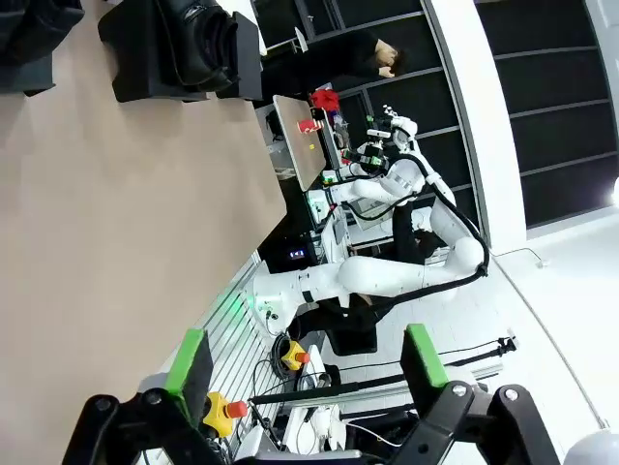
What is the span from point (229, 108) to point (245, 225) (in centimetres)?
34.7

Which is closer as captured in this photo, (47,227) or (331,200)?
(47,227)

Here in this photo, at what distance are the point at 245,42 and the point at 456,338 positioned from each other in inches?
125.31

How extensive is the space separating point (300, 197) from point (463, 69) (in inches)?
121.36

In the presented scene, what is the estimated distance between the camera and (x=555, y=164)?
3.77m

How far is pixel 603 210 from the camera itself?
3.78 m

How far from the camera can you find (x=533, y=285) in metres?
3.37

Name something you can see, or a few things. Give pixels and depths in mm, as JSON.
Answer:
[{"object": "shoe-laden stand", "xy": [185, 48], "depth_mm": 441}]

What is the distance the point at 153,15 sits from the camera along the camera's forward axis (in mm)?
412

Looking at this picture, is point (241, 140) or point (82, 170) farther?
point (241, 140)

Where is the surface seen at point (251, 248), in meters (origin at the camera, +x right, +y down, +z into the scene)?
(-0.159, -0.005, 0.850)

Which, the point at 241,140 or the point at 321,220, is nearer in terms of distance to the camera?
the point at 241,140

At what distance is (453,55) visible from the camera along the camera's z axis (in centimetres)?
358.1

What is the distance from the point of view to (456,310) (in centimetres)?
355.4

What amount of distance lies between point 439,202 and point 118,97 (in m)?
0.96

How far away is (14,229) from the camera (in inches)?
10.34

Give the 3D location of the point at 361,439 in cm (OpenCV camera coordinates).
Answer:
(22.9, 96.1, 159.4)

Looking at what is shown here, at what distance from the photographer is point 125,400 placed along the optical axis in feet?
1.16
